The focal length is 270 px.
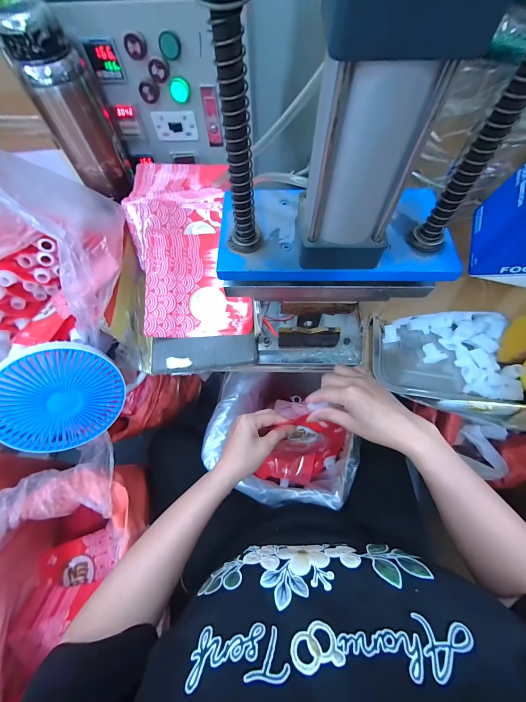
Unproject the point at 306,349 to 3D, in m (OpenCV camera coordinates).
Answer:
(0.076, -0.003, 0.482)

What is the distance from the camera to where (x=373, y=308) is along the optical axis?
1.561 ft

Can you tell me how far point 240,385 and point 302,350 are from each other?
0.538ft

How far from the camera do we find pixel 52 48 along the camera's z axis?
35.0cm

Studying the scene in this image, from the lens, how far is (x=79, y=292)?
34.5cm

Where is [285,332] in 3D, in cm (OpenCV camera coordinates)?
(3.7, -3.0, 44.2)

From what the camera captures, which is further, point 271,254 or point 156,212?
point 156,212

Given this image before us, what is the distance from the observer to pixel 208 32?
38.3cm

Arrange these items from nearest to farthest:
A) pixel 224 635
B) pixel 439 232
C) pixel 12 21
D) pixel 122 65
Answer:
pixel 224 635, pixel 439 232, pixel 12 21, pixel 122 65

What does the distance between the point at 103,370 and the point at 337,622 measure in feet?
1.336

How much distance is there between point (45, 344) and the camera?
1.243ft

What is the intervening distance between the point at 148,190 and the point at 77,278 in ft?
0.814

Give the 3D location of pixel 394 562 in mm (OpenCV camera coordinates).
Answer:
(113, 183, 236)

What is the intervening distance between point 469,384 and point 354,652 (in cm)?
39.4

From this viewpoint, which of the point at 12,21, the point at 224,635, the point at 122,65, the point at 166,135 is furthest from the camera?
the point at 166,135

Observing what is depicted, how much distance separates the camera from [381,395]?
1.111ft

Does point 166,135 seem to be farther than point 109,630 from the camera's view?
Yes

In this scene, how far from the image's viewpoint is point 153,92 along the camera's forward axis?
43.5 centimetres

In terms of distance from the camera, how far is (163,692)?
6.61 inches

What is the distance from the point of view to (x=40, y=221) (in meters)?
0.322

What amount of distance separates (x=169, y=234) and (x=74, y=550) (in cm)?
63.4

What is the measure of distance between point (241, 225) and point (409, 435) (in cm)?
28.8

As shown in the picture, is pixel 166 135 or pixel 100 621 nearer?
pixel 100 621
